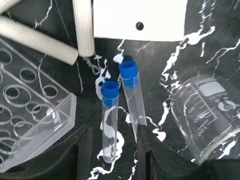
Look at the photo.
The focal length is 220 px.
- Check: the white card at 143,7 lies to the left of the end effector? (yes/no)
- No.
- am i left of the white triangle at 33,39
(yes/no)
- No.
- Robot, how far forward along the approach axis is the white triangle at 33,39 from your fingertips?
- 0.035 m.
